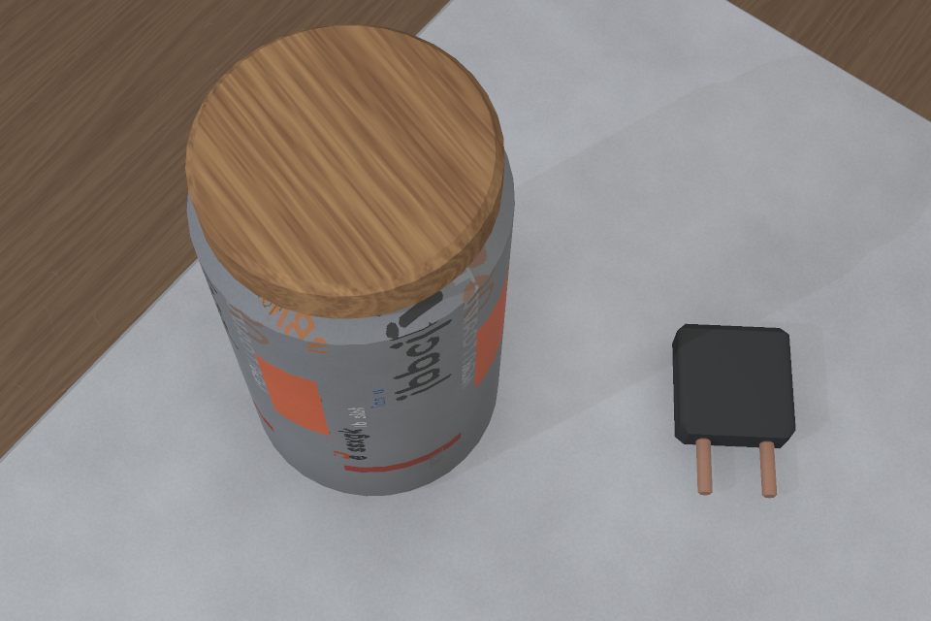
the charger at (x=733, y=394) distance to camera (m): 0.386
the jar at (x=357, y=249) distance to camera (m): 0.266
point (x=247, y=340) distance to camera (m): 0.299
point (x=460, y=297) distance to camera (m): 0.283
